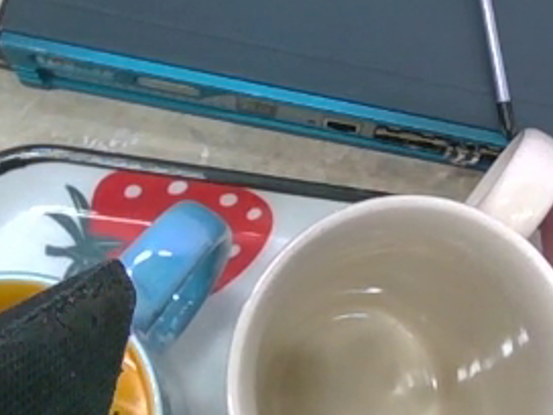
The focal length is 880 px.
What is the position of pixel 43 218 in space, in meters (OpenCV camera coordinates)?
(-0.088, 0.003, 0.366)

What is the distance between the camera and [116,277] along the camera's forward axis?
14.9 centimetres

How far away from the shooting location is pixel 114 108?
1.253 ft

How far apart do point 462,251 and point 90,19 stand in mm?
181

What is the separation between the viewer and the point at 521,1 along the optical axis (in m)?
0.354

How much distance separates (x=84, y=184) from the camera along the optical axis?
1.209ft

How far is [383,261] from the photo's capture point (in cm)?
26.5

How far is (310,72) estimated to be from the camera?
344mm

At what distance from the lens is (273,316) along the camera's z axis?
24.2cm

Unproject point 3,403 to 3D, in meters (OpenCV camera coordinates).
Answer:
(-0.031, 0.022, 0.112)

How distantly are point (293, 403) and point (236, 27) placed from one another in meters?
0.145

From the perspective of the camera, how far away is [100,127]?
1.247 feet

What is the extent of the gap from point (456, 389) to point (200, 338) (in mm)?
105

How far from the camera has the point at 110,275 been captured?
147mm

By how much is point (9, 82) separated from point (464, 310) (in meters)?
0.219

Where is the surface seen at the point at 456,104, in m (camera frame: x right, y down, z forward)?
(0.072, -0.041, 0.342)

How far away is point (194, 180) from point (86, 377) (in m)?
0.235

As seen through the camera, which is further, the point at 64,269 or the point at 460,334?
the point at 64,269

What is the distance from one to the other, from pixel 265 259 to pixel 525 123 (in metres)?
0.119
